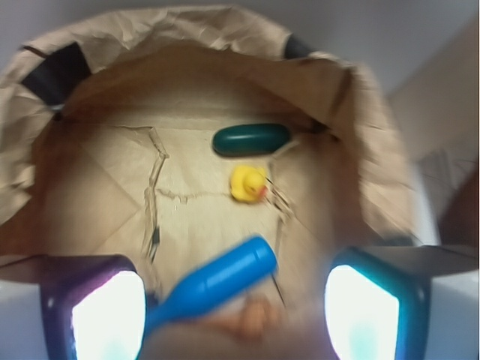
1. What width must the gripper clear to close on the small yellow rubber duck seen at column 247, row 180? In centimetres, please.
Approx. 3.1 cm.
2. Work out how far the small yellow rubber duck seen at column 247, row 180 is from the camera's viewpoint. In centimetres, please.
Approx. 20.9 cm.
